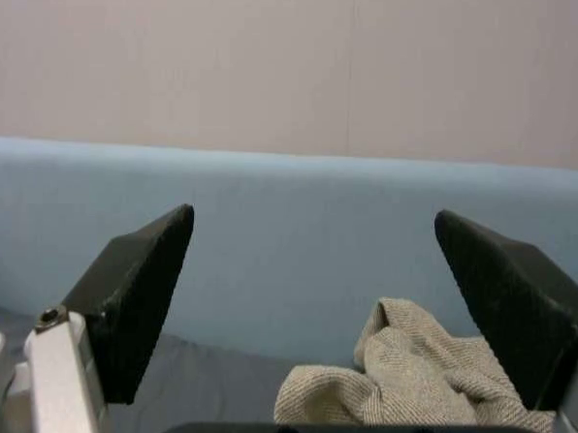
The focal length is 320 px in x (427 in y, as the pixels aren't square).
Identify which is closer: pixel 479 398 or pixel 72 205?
pixel 479 398

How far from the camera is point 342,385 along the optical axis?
1.464ft

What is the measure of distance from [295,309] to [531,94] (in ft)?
2.33

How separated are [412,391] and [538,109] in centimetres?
68.3

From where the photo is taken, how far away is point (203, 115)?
91.5 centimetres

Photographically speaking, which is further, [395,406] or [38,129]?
[38,129]

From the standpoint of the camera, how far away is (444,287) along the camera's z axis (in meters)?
0.72

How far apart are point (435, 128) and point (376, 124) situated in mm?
151

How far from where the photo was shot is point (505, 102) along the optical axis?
0.79 metres

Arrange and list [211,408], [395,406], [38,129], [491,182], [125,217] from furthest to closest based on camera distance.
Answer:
[38,129] > [125,217] > [491,182] > [211,408] > [395,406]

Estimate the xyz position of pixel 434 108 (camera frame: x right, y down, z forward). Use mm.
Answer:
(380, -209, 818)

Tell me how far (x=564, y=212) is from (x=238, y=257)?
0.73 metres

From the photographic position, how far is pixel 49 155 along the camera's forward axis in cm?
86.8

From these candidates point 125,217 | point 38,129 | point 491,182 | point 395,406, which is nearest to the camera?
point 395,406

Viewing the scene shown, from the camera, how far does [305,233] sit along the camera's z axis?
29.92 inches

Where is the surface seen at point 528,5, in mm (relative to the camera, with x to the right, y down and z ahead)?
(573, -380, 755)

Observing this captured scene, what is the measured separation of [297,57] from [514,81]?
54.7 centimetres

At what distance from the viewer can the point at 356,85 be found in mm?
841

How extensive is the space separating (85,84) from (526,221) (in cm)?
120.7

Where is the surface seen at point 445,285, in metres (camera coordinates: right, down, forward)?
(0.357, 0.118, 0.715)

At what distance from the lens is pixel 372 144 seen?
0.85 m

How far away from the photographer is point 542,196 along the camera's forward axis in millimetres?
671
